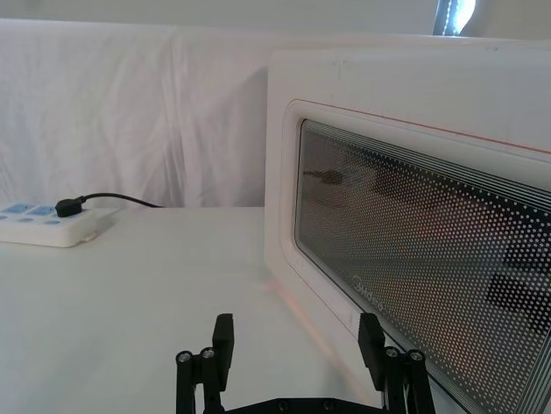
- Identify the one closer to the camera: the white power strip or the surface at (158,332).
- The surface at (158,332) is nearer the lens.
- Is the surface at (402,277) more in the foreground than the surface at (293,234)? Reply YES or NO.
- YES
